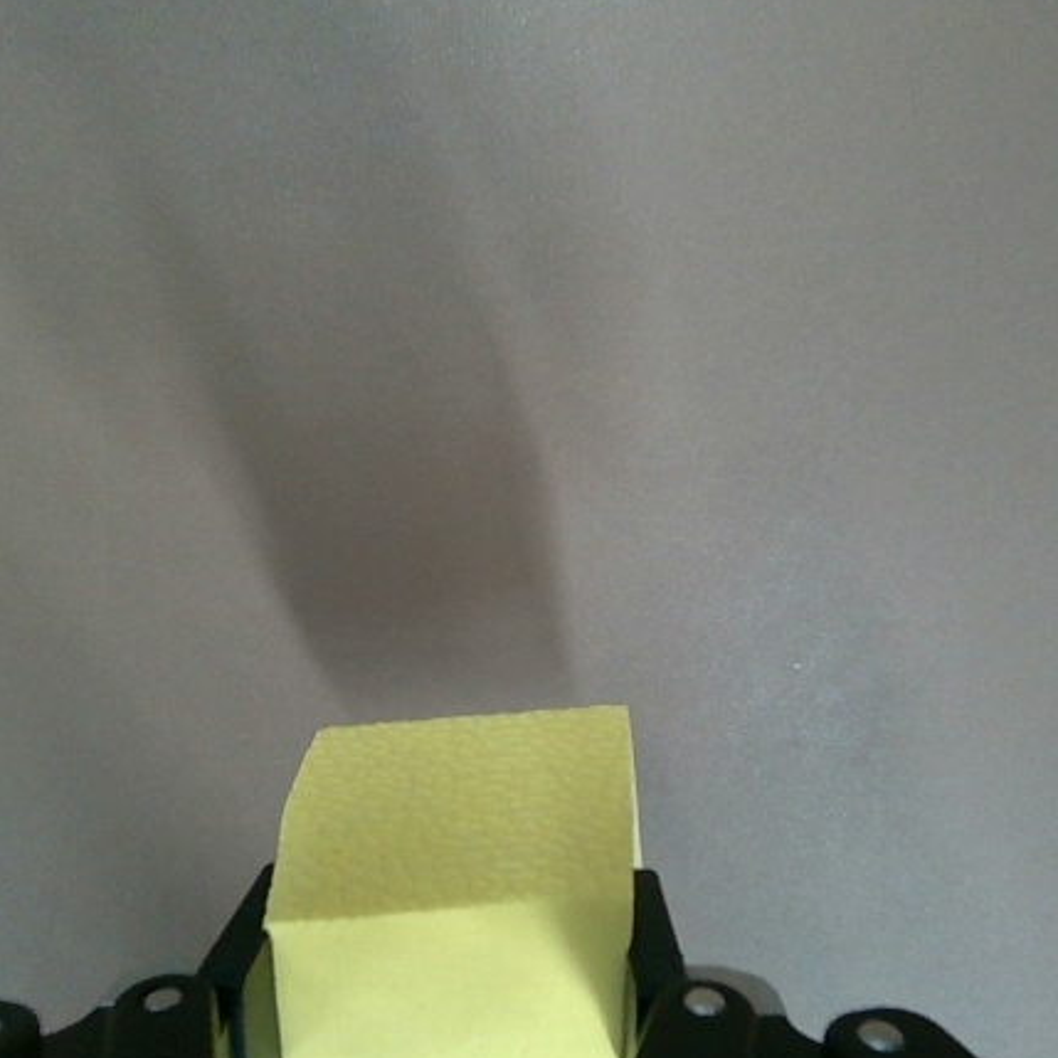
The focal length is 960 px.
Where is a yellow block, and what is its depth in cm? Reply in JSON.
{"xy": [457, 852], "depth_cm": 14.0}
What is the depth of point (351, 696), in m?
0.26
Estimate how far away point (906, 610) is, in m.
0.24
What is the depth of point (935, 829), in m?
0.27
